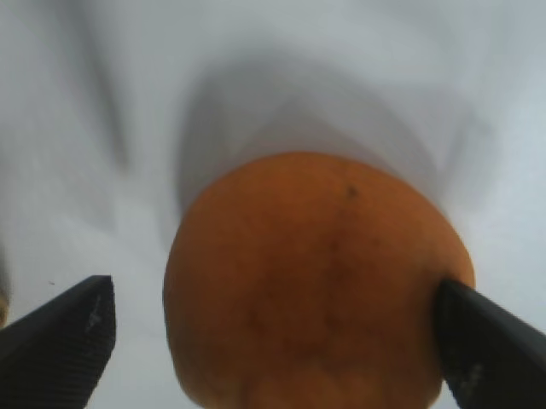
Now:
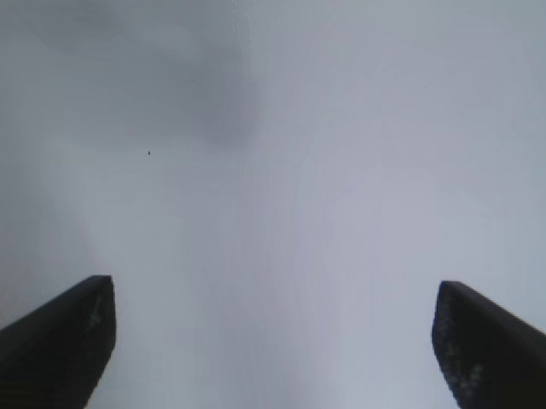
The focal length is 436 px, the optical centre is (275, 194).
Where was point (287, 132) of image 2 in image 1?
out of view
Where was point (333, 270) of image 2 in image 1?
out of view
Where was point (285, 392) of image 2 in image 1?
out of view
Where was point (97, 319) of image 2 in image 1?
on the gripper
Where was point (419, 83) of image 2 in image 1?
out of view
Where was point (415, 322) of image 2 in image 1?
out of view
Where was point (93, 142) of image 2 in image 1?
out of view
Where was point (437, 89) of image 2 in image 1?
out of view
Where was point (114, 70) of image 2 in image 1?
out of view
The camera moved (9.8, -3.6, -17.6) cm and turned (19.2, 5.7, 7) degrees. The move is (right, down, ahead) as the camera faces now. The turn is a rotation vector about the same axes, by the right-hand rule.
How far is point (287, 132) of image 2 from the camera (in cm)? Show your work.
In image 1: out of view, so can't triangulate
Depth ≈ 28.9 cm
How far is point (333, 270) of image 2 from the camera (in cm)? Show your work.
In image 1: out of view, so can't triangulate
Depth ≈ 30.1 cm
